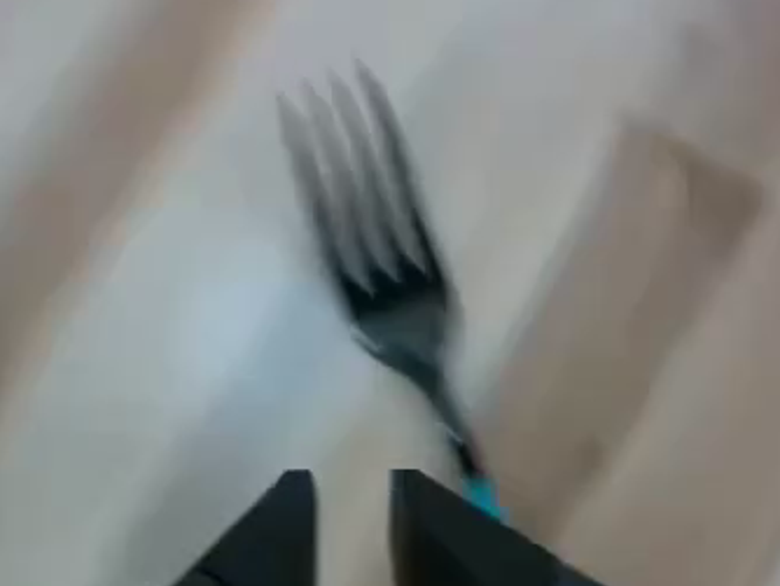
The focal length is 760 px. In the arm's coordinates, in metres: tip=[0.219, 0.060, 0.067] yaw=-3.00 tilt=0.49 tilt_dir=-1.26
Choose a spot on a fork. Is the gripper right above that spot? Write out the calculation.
Fork: at (346, 143)
Where the gripper would land: (355, 492)
Error right in the image ≈ 0.000 m
Error up in the image ≈ 0.090 m
Image right, in the arm's axes = (cos(yaw), sin(yaw)) = (cos(-3.00), sin(-3.00)) = (-0.990, -0.141)
Image up, in the arm's axes = (-sin(yaw), cos(yaw)) = (0.141, -0.990)
Move = error right × image right + error up × image up = 0.000 × (-0.990, -0.141) + 0.090 × (0.141, -0.990) = (0.013, -0.089) m
Goal = tip + move = (0.219, 0.060) + (0.013, -0.089) = (0.232, -0.029) m
Length of the move = √(0.013² + (-0.089)²) = 0.090 m
Lined up (within 0.02 m)? 0.090 ≥ 0.02, so no
